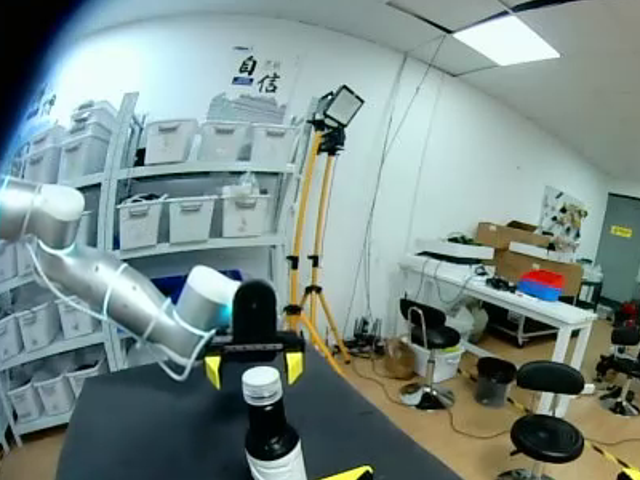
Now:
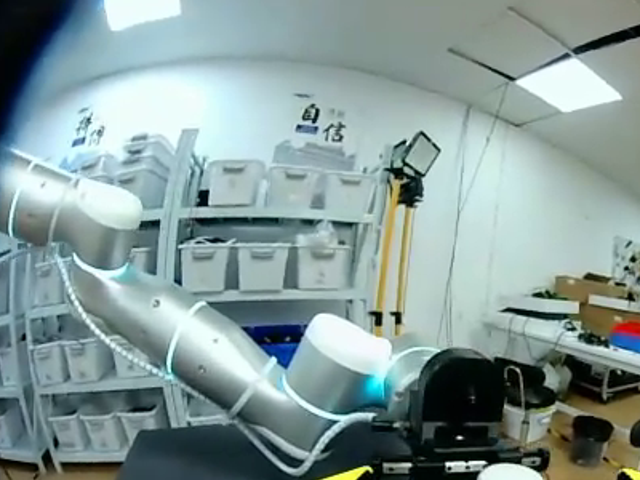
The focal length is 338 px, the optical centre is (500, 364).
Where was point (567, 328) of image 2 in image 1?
[477, 273]
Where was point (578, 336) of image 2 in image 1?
[486, 281]
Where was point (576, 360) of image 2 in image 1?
[492, 305]
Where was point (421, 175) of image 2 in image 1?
[343, 125]
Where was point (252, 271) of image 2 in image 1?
[181, 224]
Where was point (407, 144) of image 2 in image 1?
[331, 97]
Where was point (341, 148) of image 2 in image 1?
[274, 98]
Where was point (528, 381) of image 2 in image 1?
[431, 322]
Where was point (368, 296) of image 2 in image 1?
[286, 242]
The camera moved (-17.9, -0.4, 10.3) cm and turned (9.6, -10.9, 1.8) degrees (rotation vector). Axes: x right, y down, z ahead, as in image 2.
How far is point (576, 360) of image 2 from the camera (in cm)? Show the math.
Same point in image 1: (492, 305)
Lens distortion: small
Without the rotation = (492, 305) rotated by (-9.6, 10.9, -1.8) degrees = (556, 361)
Shift in x = 556 - 576 = -20 px
Pixels from centre = 556 - 500 = 56 px
Depth = (focal length * move right - pixels from centre * move ahead) / shift = (338 * (-17.9) - 56 * 10.3) / (-20) = (-6050.2 - 576.8) / (-20) = -6627 / (-20) = 331.4 cm
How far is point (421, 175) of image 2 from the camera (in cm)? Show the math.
Same point in image 1: (343, 125)
Lens distortion: too large to triangulate
Estimated depth: about 160.7 cm
